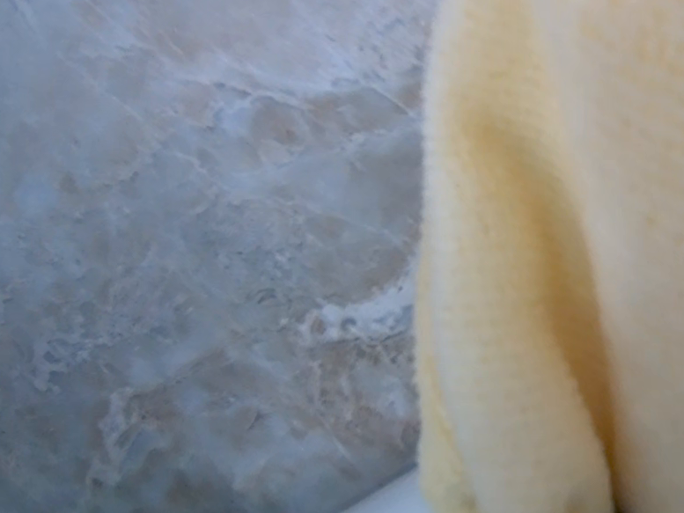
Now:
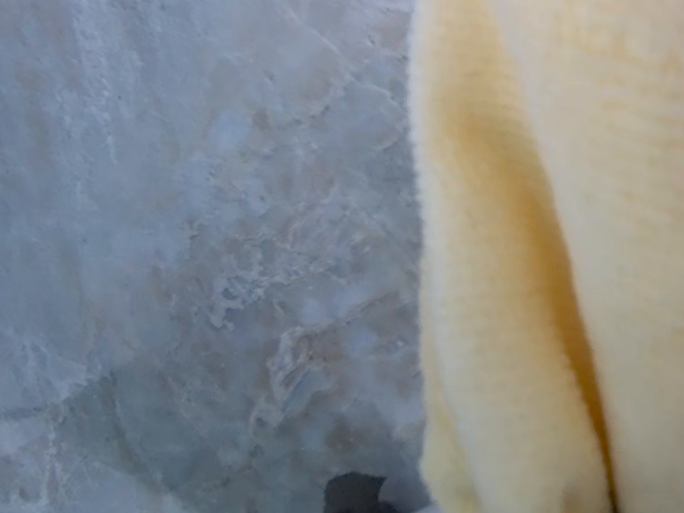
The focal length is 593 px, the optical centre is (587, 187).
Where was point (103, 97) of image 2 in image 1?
out of view
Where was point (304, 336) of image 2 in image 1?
[134, 396]
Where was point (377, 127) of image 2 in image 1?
[188, 193]
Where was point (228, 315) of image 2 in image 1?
[52, 378]
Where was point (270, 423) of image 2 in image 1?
[108, 484]
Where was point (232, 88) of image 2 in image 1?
[35, 152]
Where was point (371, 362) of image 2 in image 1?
[205, 419]
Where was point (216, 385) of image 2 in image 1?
[46, 449]
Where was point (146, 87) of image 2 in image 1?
out of view
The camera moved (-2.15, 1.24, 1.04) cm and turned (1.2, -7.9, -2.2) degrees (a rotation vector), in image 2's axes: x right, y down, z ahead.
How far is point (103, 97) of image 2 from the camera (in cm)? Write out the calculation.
In image 1: out of view, so can't triangulate
Depth by eye ≈ 15.7 cm
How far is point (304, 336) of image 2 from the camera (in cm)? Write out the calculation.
In image 1: (134, 396)
Lens distortion: small, but non-square pixels can throw off triangulation
Depth by eye ≈ 14.8 cm
